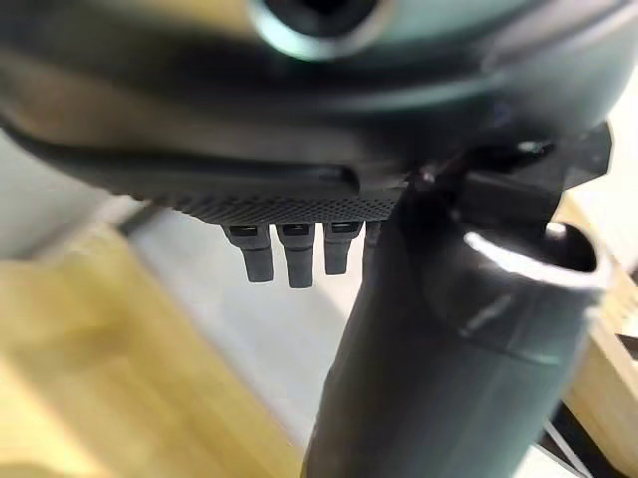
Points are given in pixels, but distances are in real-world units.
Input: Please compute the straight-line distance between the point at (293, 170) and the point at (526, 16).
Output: about 4.3 cm
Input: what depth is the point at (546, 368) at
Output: about 5.9 cm
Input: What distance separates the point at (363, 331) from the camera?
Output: about 7.6 cm
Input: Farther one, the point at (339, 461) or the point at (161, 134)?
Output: the point at (339, 461)
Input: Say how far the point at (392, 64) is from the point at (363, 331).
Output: about 5.7 cm
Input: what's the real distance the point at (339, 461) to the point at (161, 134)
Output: about 8.5 cm
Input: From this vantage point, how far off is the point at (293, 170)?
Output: about 5.9 cm
